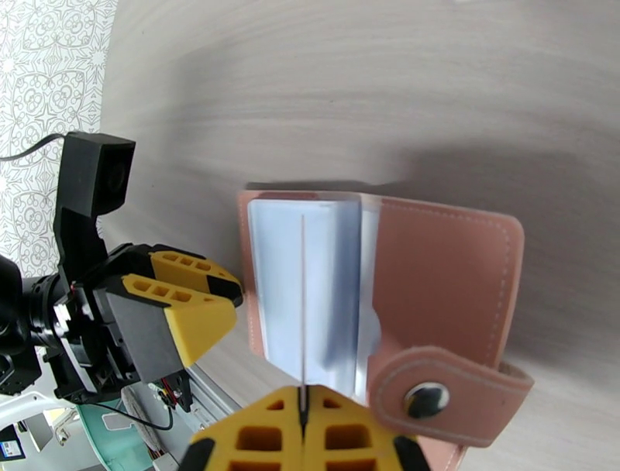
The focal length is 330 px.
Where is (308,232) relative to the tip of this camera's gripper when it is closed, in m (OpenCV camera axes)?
(-0.002, -0.052, 0.048)

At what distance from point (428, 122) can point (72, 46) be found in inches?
26.46

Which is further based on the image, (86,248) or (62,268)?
(86,248)

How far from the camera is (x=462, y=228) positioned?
0.080 metres

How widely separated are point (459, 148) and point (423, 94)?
2.5 cm

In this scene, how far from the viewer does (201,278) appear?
189 mm

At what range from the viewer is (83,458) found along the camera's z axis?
1.081 meters

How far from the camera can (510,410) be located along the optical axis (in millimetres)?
53

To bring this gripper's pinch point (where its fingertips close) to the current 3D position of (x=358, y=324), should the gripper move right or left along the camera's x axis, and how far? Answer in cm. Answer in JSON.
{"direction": "right", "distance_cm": 1.9}

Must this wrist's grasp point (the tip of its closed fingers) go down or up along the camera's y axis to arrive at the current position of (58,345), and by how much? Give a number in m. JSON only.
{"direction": "down", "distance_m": 0.023}

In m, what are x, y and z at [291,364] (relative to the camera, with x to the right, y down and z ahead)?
(-0.009, 0.065, 0.162)

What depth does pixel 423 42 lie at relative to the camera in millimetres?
102

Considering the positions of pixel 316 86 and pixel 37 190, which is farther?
pixel 37 190

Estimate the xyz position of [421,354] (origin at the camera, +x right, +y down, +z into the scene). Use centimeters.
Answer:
(2.2, 2.2, 5.7)

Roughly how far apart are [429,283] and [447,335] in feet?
0.054

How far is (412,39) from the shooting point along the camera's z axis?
0.341 feet

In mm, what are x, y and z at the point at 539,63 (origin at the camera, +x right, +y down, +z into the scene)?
(78, -59, 74)

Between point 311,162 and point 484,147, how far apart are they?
80 mm

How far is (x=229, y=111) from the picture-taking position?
7.38 inches

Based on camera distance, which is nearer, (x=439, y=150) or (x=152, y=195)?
(x=439, y=150)

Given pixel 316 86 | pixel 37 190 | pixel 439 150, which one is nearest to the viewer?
pixel 439 150

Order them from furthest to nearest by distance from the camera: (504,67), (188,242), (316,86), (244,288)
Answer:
(188,242) > (244,288) > (316,86) > (504,67)

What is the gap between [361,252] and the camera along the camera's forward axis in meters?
0.130

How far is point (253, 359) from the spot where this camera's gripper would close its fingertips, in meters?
0.139

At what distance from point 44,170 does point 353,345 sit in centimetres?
63.4

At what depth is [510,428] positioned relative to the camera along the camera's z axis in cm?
10.0
